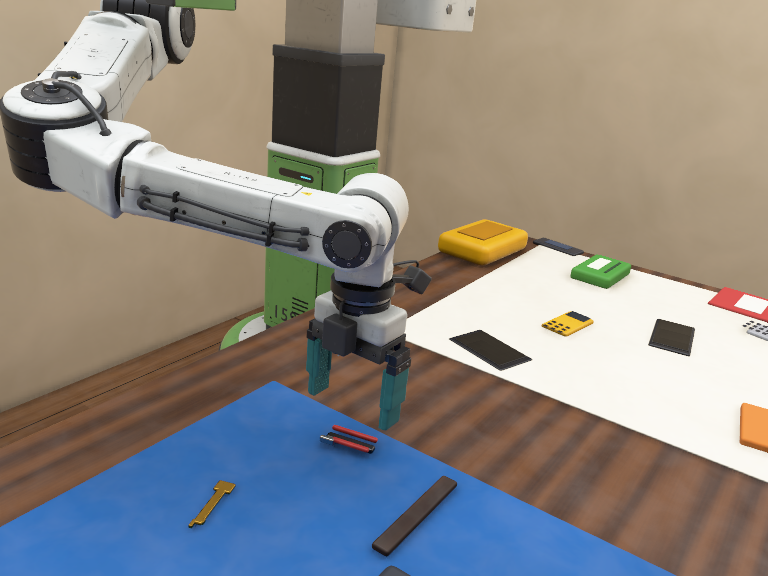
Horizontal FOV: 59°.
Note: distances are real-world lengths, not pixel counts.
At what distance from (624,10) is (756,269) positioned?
1.08 meters

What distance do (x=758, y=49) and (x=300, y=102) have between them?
1.82 m

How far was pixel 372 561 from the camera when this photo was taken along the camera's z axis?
25.55 inches

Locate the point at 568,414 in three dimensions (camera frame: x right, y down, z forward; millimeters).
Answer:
(255, 175, 939)

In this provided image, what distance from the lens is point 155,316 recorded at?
240.9cm

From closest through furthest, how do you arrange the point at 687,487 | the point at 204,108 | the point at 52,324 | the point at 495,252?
the point at 687,487 → the point at 495,252 → the point at 52,324 → the point at 204,108

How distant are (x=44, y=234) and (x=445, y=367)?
146.1cm

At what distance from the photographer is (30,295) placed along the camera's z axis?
78.48 inches

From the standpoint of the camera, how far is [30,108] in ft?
2.12

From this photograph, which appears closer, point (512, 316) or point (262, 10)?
point (512, 316)

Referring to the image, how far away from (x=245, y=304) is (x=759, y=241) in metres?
1.98

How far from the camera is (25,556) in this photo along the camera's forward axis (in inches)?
24.31

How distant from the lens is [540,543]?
692 millimetres

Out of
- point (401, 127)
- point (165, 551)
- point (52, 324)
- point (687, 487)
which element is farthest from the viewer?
point (401, 127)

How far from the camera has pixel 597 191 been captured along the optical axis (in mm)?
2776

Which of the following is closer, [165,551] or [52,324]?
[165,551]

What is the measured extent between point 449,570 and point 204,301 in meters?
2.09

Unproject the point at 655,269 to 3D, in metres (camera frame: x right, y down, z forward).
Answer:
(1.091, -0.074, 2.727)

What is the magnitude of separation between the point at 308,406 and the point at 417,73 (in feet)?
8.22

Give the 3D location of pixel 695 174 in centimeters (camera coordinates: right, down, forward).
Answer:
(116.9, -42.6, 254.8)

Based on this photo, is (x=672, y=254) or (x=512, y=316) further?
(x=672, y=254)

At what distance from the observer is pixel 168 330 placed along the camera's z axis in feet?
8.13

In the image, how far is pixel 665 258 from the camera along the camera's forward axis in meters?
2.69
